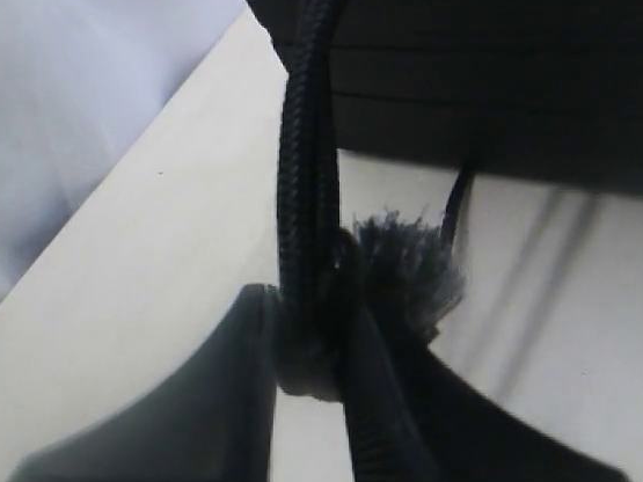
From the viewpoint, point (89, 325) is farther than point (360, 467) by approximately 315 mm.
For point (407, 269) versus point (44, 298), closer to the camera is point (407, 269).
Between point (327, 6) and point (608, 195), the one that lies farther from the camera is point (608, 195).
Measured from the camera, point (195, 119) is 507 mm away.
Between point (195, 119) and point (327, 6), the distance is 409 mm.
